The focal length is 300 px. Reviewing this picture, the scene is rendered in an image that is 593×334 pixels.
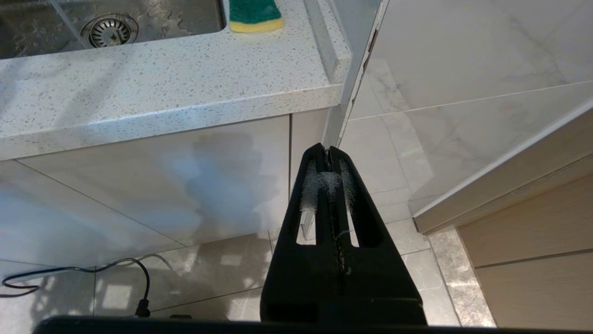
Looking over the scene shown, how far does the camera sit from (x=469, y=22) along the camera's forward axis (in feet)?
0.805

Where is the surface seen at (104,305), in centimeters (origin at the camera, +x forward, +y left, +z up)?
(93.2, 61.1, -42.4)

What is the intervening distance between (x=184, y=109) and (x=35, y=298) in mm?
1054

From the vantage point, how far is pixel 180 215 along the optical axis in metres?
0.661

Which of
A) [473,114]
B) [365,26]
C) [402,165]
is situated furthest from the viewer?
[402,165]

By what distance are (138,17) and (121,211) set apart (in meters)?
0.417

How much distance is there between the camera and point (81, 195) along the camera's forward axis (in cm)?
47.6

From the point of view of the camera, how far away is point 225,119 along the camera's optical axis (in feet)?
1.067

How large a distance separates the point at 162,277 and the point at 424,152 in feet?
2.897

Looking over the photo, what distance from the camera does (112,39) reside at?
2.024ft

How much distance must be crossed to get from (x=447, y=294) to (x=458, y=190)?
0.442 metres

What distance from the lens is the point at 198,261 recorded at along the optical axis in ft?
3.232

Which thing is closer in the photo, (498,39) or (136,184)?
(498,39)

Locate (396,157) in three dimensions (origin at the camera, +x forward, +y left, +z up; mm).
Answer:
(501, -164, 22)

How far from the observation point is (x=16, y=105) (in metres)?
0.294

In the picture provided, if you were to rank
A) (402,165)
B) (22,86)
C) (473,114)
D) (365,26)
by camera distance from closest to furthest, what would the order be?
(365,26), (22,86), (473,114), (402,165)

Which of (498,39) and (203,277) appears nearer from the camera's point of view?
(498,39)

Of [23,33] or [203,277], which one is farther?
[203,277]

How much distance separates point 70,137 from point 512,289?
43.07 inches

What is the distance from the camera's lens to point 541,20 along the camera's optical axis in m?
0.261

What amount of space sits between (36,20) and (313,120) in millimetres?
670

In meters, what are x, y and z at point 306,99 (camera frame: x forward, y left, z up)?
(0.321, -0.009, 0.076)

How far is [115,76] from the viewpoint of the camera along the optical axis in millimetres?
311
